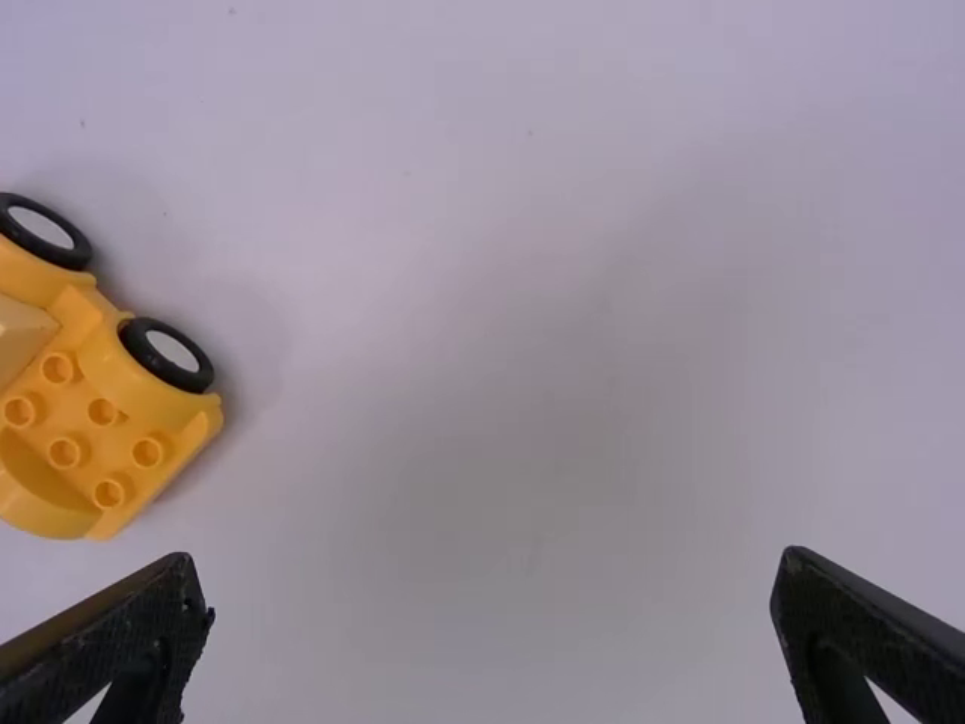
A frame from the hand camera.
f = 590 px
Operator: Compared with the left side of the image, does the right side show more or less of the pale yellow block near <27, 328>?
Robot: less
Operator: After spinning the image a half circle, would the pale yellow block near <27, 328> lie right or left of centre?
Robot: right
